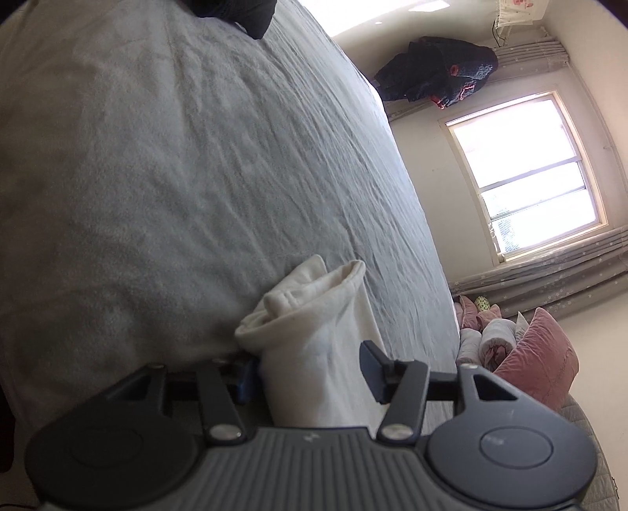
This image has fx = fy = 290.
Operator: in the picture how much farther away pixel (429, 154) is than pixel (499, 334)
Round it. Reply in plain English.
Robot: The range offset of pixel (429, 154) beyond pixel (499, 334) is 128 cm.
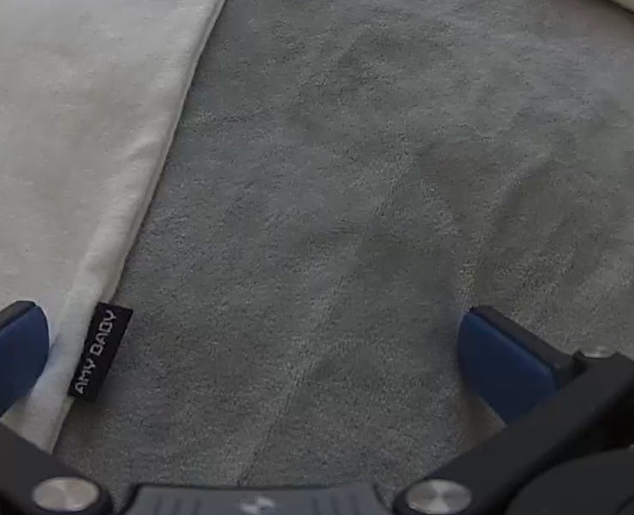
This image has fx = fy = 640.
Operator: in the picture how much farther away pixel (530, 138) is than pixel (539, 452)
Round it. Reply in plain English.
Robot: The range offset of pixel (530, 138) beyond pixel (539, 452) is 11 cm.
